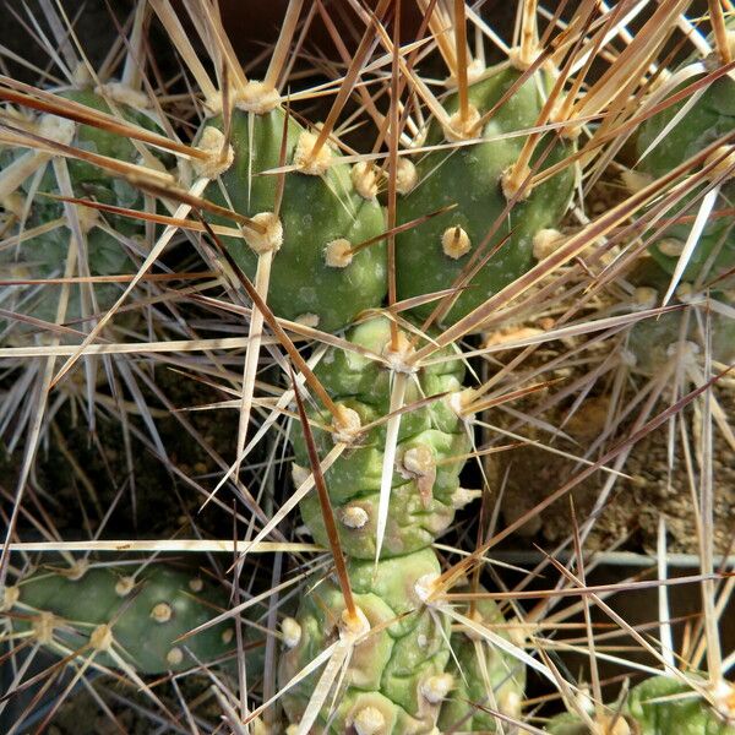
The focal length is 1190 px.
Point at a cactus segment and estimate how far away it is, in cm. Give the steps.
Location: (479, 201)
Endpoints: (425, 314), (533, 76)
Apparent size = sqrt((533 - 425)^2 + (314 - 76)^2) = 261 px
Real size ≈ 3.4 cm
Depth = focal length * real size / apparent size = 1190 * 3.4 / 261 = 15.5 cm
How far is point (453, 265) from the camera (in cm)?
15.8
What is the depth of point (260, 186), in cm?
14.8
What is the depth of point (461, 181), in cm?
15.4
